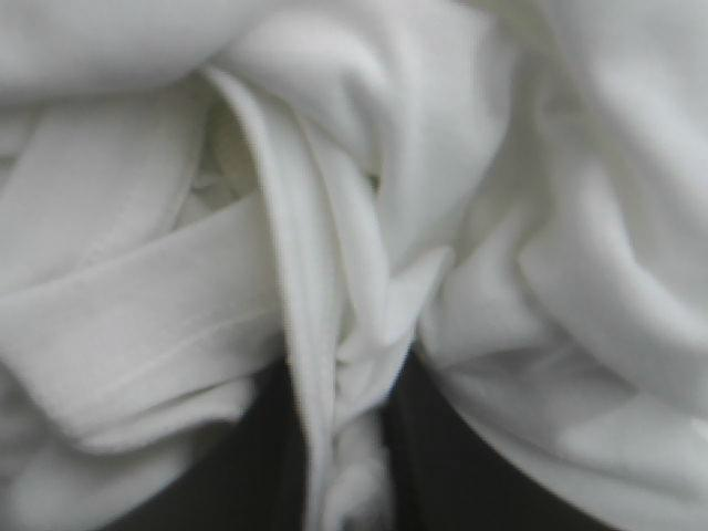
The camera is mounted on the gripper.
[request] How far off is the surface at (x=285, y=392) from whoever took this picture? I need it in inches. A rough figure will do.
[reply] 4in.
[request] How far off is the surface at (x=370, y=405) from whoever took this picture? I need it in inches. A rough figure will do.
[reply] 4in.
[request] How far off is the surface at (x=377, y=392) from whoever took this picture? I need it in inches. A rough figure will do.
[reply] 4in.
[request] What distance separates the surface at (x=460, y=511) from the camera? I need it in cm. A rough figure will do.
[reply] 6cm.
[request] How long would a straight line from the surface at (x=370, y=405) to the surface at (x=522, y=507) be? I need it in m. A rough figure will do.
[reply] 0.04m.
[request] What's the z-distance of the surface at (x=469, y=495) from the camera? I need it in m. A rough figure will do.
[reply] 0.07m.
